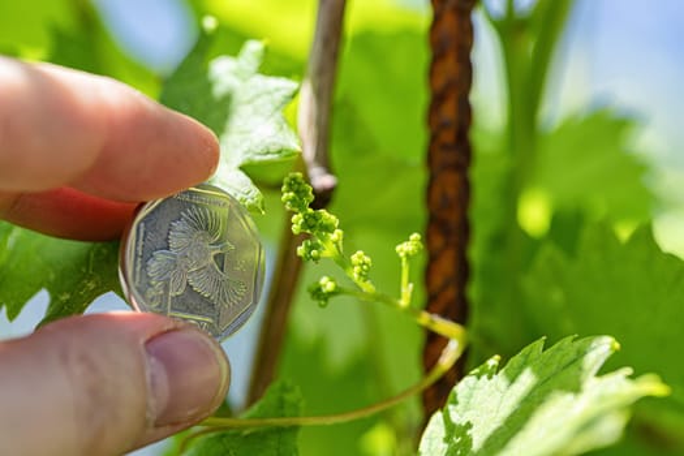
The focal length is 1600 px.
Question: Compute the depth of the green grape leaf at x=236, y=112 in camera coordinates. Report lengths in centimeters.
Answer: 29.6 centimeters

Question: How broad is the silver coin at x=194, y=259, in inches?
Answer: 1.0 inches

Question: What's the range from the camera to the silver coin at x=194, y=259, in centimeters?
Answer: 25.8 centimeters

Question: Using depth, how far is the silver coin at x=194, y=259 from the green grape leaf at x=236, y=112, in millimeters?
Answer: 46 millimeters

